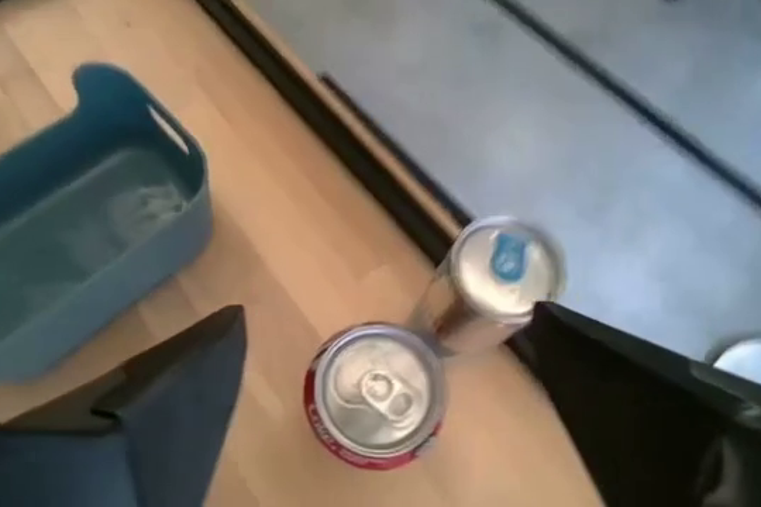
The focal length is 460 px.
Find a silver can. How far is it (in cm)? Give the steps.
Position in the image: (374, 382)
Endpoints: (375, 324), (375, 469)
Span in the image = 469 - 324 = 145 px
Actual span ≈ 6.0 cm
Distance = focal length × actual span / span in the image = 460 × 6.0 / 145 = 19.0 cm
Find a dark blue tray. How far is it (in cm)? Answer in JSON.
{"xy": [55, 234], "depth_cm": 34.7}
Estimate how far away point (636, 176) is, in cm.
136.8
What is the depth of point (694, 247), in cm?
128.2
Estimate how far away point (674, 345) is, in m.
1.166
